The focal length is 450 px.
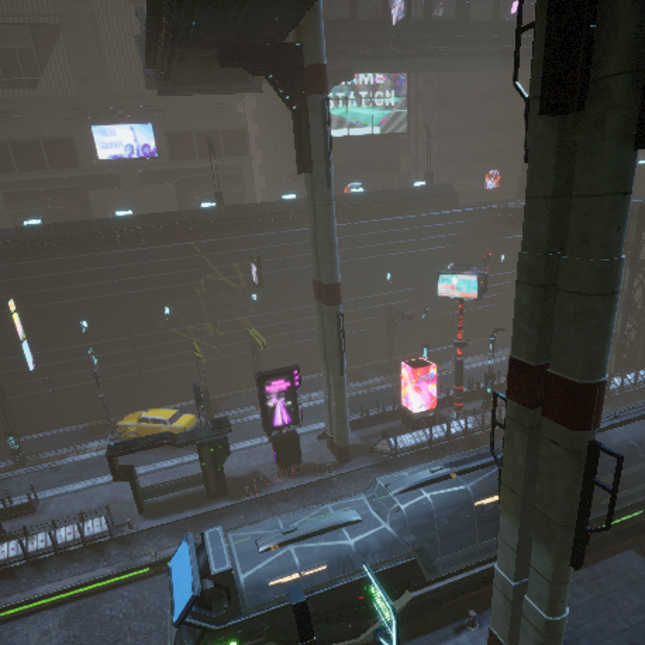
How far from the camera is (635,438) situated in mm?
19286

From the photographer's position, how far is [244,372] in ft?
119

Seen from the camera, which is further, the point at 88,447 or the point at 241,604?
the point at 88,447

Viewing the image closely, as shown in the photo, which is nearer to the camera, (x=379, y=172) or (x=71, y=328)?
(x=71, y=328)

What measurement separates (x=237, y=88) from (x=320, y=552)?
23803 millimetres

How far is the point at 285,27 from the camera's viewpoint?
1824 cm

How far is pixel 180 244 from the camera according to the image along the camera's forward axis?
32376mm

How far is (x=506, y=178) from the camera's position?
5368cm

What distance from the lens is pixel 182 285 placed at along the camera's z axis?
32931 mm

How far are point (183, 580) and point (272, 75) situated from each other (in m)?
19.5

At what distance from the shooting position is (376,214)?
37.9 metres

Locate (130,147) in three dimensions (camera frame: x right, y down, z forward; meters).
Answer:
(-17.93, -15.97, 43.21)

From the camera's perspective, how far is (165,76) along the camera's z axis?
23159 mm

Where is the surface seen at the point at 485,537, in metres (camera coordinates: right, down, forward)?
(6.19, 8.26, 16.64)

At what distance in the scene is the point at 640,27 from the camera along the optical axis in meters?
7.69

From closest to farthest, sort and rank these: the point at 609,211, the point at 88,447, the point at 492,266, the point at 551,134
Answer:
the point at 609,211, the point at 551,134, the point at 88,447, the point at 492,266

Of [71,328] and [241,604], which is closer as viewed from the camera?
[241,604]

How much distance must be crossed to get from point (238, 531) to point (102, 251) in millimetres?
21274

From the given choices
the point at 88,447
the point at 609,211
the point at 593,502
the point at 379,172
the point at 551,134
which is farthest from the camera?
the point at 379,172

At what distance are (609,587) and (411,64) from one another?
124 feet

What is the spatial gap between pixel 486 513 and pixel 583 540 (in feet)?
18.7

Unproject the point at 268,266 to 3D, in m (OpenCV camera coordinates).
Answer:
(-4.23, -4.06, 34.96)

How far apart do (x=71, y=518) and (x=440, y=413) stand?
22.6m
